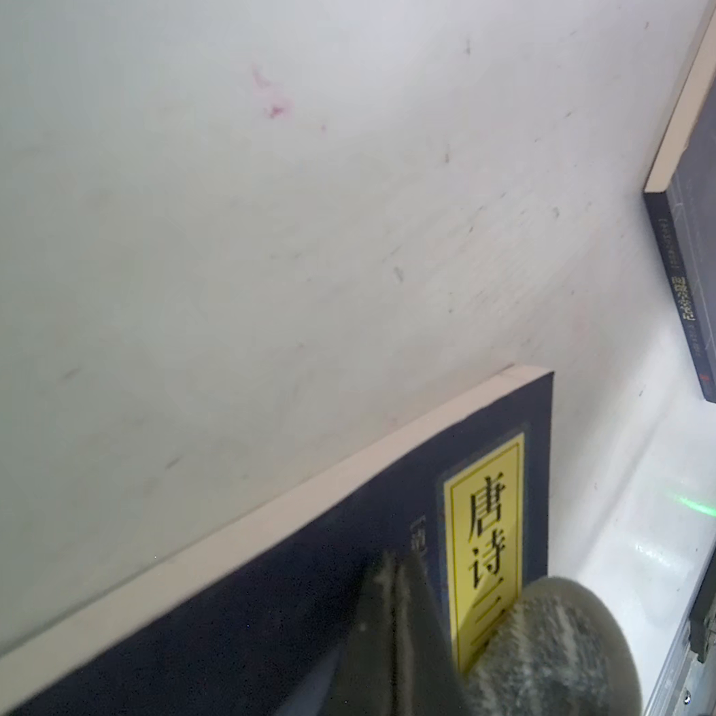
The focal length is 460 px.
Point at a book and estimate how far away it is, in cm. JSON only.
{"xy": [710, 190], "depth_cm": 20.1}
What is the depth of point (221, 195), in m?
0.07
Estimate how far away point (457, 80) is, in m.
0.10
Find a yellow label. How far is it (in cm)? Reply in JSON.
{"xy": [483, 493], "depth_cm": 11.2}
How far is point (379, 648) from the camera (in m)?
0.07
